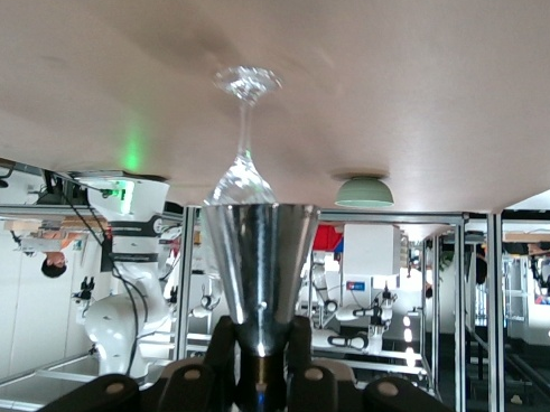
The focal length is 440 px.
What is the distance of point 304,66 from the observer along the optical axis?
394mm

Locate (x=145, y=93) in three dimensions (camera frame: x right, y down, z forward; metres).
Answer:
(-0.144, -0.126, 0.484)

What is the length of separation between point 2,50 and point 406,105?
405 millimetres

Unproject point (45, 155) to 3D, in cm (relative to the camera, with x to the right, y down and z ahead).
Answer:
(-44.8, -10.0, 85.6)

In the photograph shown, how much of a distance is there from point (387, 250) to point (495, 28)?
2.08 meters

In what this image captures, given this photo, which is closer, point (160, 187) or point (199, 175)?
point (199, 175)

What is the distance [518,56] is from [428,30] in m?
0.09

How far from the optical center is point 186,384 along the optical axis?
0.12 meters

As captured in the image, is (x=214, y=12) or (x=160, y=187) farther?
(x=160, y=187)

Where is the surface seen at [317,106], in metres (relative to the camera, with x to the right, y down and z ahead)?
(0.050, -0.116, 0.504)

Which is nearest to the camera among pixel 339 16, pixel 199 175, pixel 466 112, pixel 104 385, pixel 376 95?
pixel 104 385

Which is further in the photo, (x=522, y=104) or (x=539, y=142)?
(x=539, y=142)

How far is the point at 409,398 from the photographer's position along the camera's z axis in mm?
106

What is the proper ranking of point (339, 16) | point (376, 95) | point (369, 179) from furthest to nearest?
point (369, 179) > point (376, 95) > point (339, 16)

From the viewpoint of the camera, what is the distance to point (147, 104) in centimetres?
52.4

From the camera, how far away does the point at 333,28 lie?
0.32 meters

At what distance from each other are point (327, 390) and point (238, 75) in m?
0.36

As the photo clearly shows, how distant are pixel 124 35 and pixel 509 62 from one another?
0.32 metres

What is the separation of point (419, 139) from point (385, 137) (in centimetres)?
5.1

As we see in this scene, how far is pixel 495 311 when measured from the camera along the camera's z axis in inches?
57.38

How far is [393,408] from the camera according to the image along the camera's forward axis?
103 mm

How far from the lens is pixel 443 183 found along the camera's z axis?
3.234 ft

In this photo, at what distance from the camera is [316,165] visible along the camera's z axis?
841 millimetres
